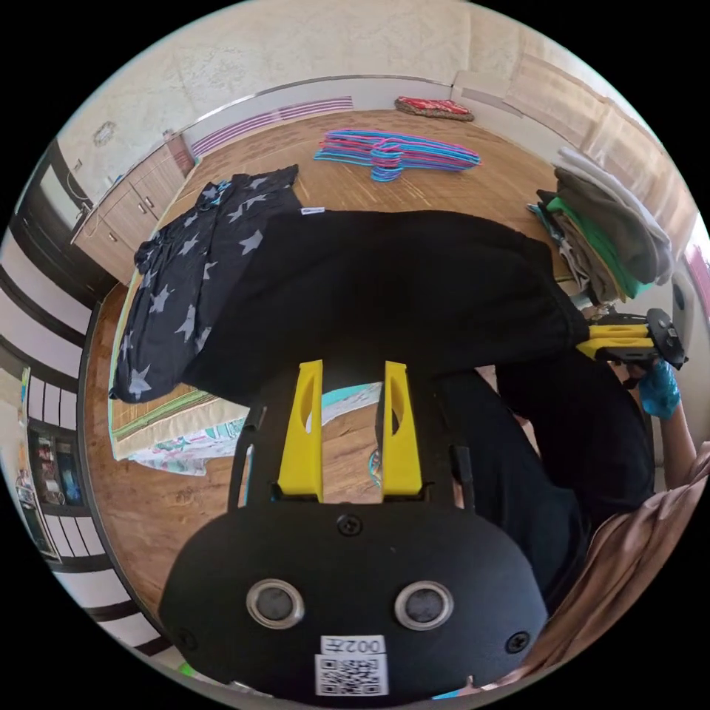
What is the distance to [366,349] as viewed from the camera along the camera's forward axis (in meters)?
0.256

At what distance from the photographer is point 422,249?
0.923ft

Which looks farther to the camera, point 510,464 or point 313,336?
point 313,336

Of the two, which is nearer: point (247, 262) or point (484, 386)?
point (484, 386)

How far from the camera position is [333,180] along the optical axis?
45.0cm

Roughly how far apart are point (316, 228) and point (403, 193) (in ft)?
0.859

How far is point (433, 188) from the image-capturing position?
0.418m

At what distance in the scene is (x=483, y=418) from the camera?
19.8 cm

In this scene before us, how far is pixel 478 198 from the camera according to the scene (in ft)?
1.340

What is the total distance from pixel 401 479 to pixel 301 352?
0.232 m

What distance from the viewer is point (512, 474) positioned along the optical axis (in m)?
0.159

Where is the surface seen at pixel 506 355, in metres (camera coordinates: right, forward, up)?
(0.183, 0.224, 0.007)

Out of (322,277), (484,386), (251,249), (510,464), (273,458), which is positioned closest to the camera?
(273,458)

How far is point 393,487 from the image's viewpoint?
2.40 inches

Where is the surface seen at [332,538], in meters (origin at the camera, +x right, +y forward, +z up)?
(-0.007, 0.042, -0.046)

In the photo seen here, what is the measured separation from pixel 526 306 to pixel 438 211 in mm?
222

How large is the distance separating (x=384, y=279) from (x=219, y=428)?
333mm

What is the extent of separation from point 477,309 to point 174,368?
48.7cm

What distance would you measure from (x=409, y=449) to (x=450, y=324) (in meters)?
0.212

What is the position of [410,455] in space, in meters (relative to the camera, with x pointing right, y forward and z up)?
(0.019, 0.071, -0.034)

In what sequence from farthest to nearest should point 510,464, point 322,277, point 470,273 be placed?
point 322,277, point 470,273, point 510,464

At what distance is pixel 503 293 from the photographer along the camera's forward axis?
245 mm

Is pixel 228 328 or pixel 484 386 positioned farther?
pixel 228 328
